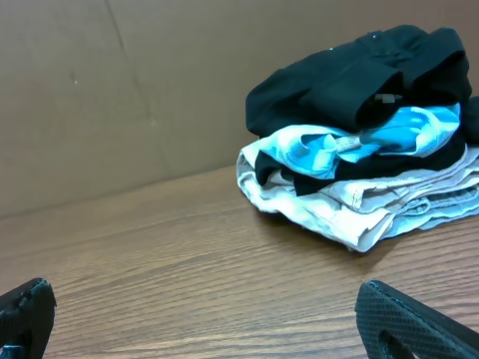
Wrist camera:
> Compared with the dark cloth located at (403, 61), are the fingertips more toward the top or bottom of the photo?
bottom
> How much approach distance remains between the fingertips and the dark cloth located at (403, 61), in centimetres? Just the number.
29.5
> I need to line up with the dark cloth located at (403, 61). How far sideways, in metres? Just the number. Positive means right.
0.211
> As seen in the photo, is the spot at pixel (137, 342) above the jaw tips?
no
